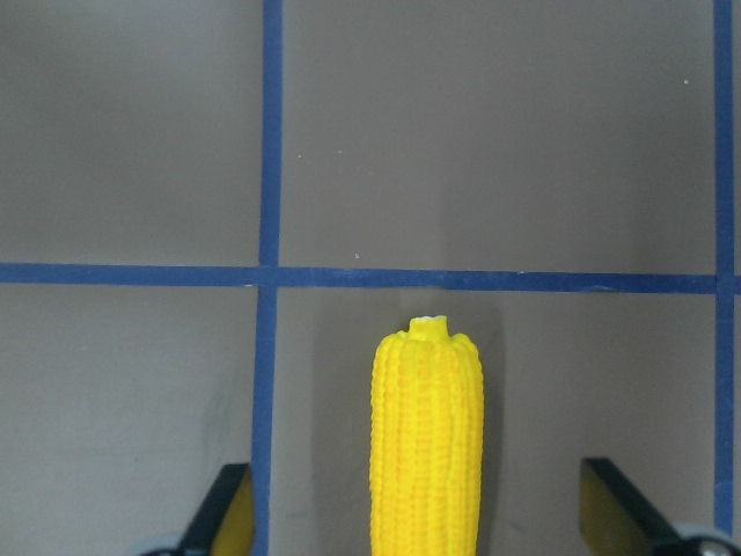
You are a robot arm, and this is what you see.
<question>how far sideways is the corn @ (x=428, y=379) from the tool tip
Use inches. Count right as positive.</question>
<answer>+0.4</answer>
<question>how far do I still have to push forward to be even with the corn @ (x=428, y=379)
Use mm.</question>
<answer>71</answer>
